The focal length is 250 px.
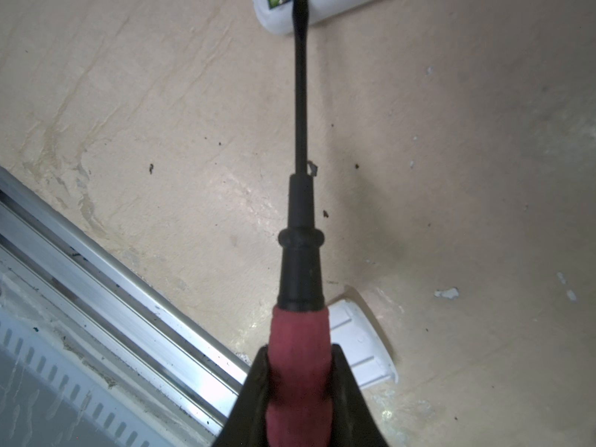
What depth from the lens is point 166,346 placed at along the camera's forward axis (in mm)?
172

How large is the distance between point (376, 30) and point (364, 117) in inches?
1.29

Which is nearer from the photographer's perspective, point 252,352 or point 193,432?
point 252,352

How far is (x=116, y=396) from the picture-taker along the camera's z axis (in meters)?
0.18

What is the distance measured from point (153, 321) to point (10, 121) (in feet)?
0.48

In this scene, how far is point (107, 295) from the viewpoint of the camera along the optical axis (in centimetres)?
17.3

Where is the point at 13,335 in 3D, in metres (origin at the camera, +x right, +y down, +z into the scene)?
(-0.216, 0.079, 0.193)

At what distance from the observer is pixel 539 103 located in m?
0.10

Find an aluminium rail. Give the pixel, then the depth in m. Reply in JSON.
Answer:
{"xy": [100, 278], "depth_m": 0.171}

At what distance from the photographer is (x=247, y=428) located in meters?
0.06

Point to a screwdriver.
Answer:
(299, 271)

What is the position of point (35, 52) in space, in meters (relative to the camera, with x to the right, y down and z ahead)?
(-0.148, -0.091, 0.141)

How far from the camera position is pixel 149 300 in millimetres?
166

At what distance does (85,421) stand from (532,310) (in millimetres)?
308

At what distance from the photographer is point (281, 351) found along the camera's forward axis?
0.08 meters

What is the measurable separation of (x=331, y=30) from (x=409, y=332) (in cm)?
14.3

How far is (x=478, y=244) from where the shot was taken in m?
0.12

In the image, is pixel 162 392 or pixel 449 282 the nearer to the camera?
pixel 449 282

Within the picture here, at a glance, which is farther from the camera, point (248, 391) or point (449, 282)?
point (449, 282)
